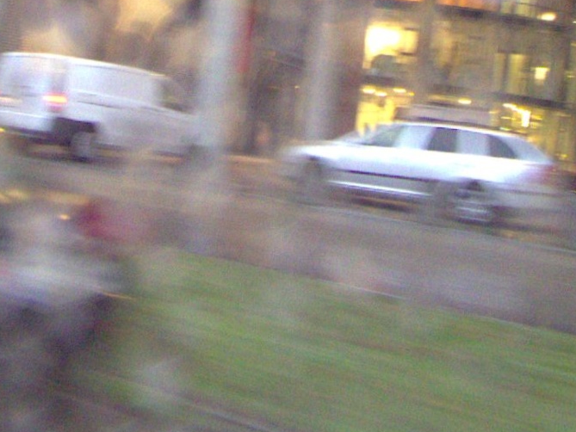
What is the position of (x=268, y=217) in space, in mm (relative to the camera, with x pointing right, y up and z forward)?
(-262, -11, 10750)

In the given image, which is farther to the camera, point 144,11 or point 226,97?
point 144,11

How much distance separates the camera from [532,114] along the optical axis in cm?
4156

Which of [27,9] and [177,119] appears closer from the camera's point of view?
[177,119]

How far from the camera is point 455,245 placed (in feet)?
34.0

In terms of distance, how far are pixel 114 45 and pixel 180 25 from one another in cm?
370

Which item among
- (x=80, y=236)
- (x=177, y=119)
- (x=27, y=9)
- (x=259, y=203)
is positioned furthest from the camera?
(x=27, y=9)

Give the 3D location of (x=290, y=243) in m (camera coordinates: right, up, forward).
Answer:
(0.01, -0.27, 8.78)

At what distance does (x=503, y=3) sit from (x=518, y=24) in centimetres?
119

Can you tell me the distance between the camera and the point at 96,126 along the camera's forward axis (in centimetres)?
1570

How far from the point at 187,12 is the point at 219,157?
566 inches

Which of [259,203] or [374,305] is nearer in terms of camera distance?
[374,305]

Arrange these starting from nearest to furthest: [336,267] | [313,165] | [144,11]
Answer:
[336,267], [313,165], [144,11]

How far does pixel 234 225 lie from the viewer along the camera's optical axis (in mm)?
9546

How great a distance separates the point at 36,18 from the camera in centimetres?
2081

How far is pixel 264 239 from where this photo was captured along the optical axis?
881 cm

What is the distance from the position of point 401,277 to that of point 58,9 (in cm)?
1662

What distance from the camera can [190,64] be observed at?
91.8 ft

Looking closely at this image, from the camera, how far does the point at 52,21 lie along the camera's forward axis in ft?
70.3

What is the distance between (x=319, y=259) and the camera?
8008mm

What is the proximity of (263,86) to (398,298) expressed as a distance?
89.9ft

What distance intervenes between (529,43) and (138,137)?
101 feet

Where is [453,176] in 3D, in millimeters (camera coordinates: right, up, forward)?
(2455, 589, 13376)
